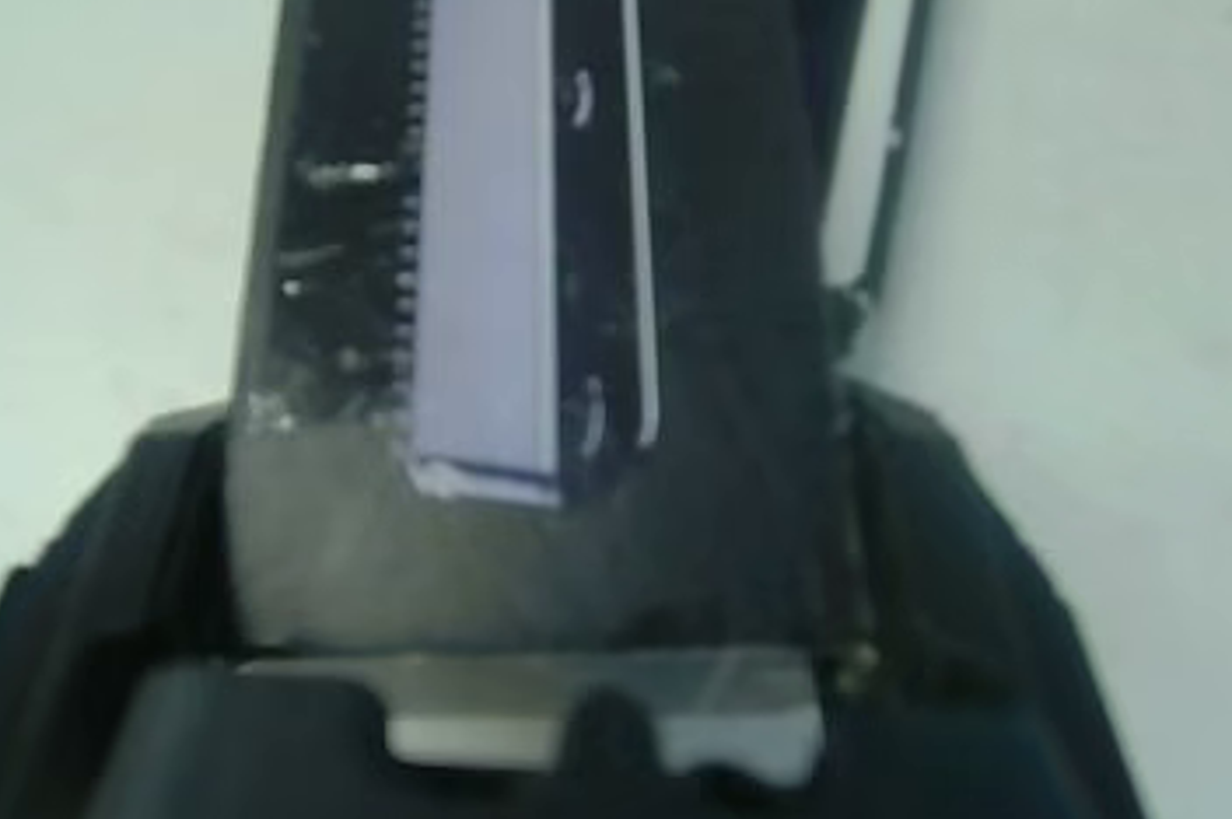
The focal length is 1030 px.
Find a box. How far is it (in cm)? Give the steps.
Location: (537, 411)
Endpoints: (262, 204), (815, 200)
Apparent span = sqrt((815 - 262)**2 + (204 - 200)**2) = 553 px
Actual span ~ 5.3 cm
Distance = focal length * actual span / apparent span = 1030 * 5.3 / 553 = 9.9 cm
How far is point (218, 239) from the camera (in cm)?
17.4
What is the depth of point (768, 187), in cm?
9.9
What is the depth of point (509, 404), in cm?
9.1
